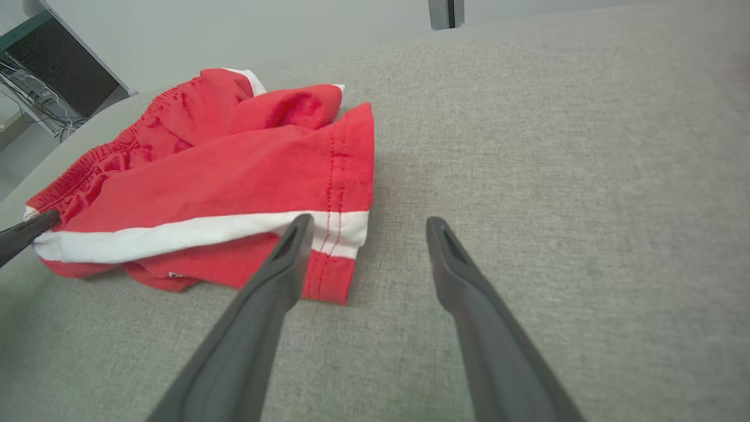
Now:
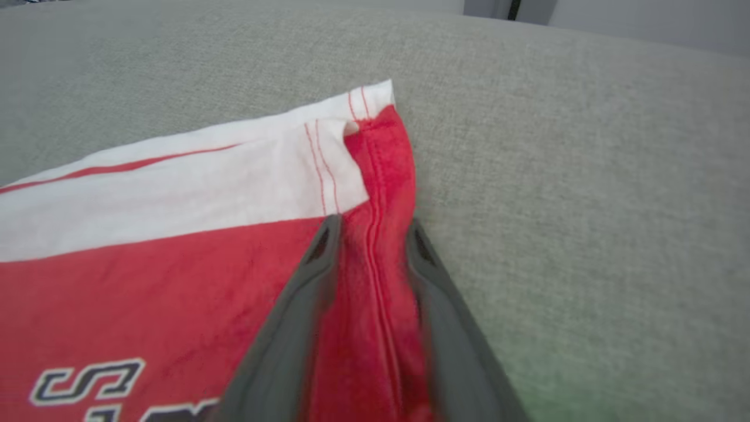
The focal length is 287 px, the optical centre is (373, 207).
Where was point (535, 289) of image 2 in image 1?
[444, 67]
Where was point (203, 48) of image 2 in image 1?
[303, 62]
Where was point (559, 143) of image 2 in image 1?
[450, 42]
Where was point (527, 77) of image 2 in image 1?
[437, 34]
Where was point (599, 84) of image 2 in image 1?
[464, 29]
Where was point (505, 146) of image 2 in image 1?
[430, 47]
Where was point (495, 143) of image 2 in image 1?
[427, 48]
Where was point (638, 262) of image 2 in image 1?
[478, 54]
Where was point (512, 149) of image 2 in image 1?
[433, 47]
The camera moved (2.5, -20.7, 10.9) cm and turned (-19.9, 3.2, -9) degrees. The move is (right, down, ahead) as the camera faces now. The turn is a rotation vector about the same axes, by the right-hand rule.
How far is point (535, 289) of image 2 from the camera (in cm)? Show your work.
Match in image 1: (444, 67)
Lens distortion: small
Without the rotation = (444, 67) rotated by (19.9, -3.2, 9) degrees = (480, -67)
Disparity in y = -67 - 289 = -356 px
Pixels from centre = -67 - 207 = -274 px
Depth = (focal length * move down - pixels from centre * move ahead) / disparity = (287 * (-20.7) - (-274) * 10.9) / (-356) = (-5940.9 - (-2986.6)) / (-356) = -2954.3 / (-356) = 8.3 cm
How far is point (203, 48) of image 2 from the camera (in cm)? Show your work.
Match in image 1: (303, 62)
Lens distortion: small
Without the rotation = (303, 62) rotated by (19.9, -3.2, 9) degrees = (302, -117)
Disparity in y = -117 - 48 = -165 px
Pixels from centre = -117 - 207 = -324 px
Depth = (focal length * move down - pixels from centre * move ahead) / disparity = (287 * (-20.7) - (-324) * 10.9) / (-165) = (-5940.9 - (-3531.6)) / (-165) = -2409.3 / (-165) = 14.6 cm
